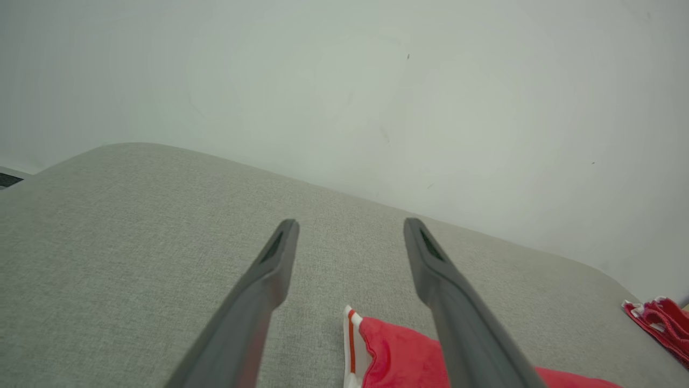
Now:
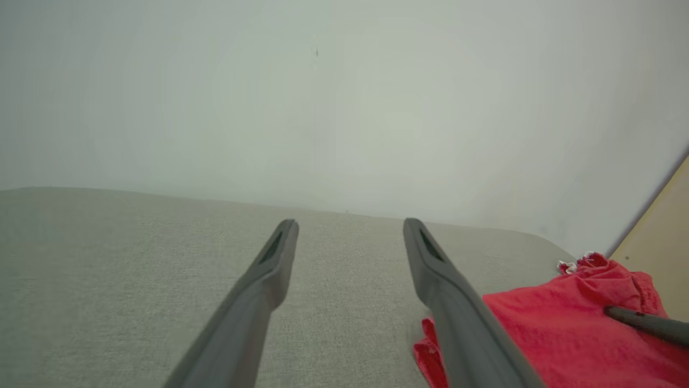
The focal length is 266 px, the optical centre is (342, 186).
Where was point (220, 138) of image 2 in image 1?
[304, 124]
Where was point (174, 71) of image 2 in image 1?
[276, 60]
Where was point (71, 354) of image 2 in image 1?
[206, 282]
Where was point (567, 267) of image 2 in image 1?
[633, 308]
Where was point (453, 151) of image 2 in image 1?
[525, 168]
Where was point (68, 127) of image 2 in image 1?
[181, 97]
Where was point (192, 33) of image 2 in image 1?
[298, 27]
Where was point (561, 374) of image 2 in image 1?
out of view
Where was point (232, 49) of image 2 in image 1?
[329, 45]
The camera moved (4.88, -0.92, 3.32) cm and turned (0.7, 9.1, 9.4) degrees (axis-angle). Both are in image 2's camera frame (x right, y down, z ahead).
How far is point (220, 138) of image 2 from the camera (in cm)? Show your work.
Match in image 1: (304, 124)
Lens distortion: small
Corrected for the turn = (304, 124) rotated by (-0.7, -9.1, -9.4) degrees = (250, 136)
Shift in x = 250 − 220 = 30 px
Pixels from centre = 250 − 342 = -92 px
Depth = (focal length × move right − pixels from centre × move ahead) ÷ shift = (266 × 4.88 − (-92) × 3.32) ÷ 30 = (1298.08 − (-305.44)) ÷ 30 = 1603.52 ÷ 30 = 53.5 cm
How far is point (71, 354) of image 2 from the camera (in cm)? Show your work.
Match in image 1: (206, 282)
Lens distortion: too large to triangulate
Depth by eye ≈ 16.2 cm
